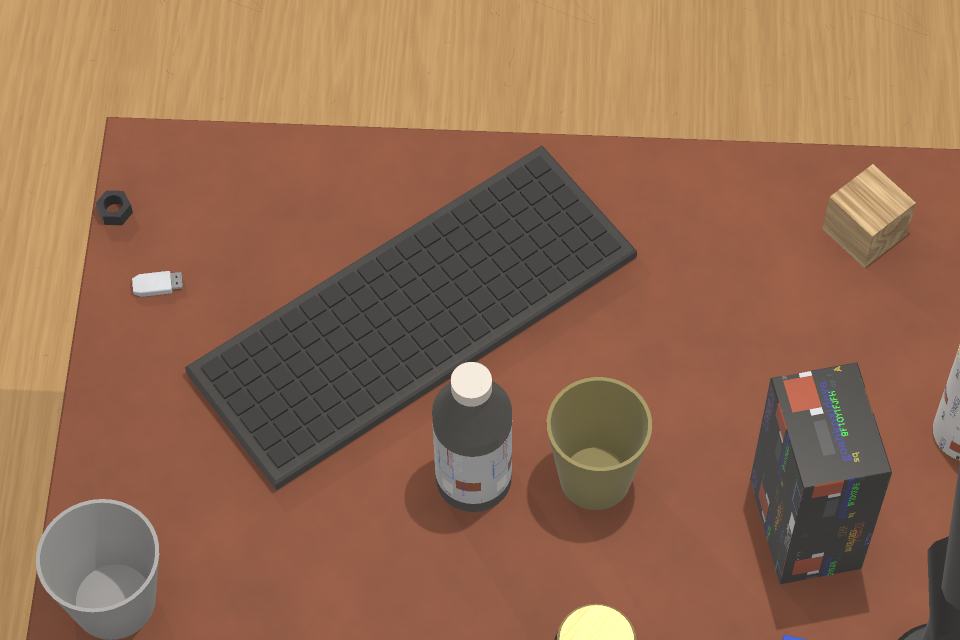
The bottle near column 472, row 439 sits 5.9 ft from the camera.
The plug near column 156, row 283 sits 6.5 ft from the camera.
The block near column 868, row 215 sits 6.4 ft from the camera.
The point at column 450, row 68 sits 9.3 ft from the camera.
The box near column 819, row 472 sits 5.6 ft from the camera.
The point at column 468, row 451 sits 5.9 ft from the camera.
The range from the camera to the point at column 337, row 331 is 6.4 ft.
